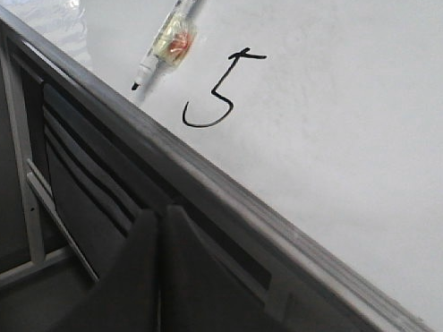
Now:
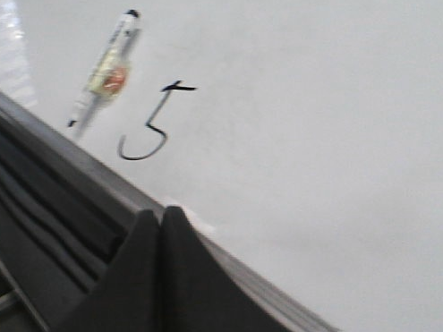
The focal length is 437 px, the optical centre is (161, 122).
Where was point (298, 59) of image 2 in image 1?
[385, 27]
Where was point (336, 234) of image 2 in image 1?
[418, 216]
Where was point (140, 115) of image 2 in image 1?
[206, 82]
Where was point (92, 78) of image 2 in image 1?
[156, 41]
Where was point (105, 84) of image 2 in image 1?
[169, 49]
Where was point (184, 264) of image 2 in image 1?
on the gripper
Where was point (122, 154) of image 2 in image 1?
[185, 120]
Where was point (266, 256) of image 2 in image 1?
[337, 234]
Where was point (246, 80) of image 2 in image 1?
[323, 48]
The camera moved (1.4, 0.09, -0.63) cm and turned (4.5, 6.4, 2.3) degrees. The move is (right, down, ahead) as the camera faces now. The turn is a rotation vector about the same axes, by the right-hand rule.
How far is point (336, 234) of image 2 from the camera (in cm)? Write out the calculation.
Match in image 1: (418, 216)
Lens distortion: small
With the camera's turn undone = (418, 216) rotated by (-4.5, -6.4, -2.3) degrees = (364, 237)
Shift in x = 364 - 336 = 28 px
Pixels from centre = 364 - 161 = 203 px
Depth = (focal length * move right - pixels from centre * move ahead) / shift = (437 * 1.4 - 203 * (-0.63)) / 28 = (611.8 - (-127.89)) / 28 = 739.69 / 28 = 26.4 cm
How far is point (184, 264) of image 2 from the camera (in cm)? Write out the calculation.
Match in image 1: it moves with the camera, so can't triangulate
Estimated depth: about 8.4 cm
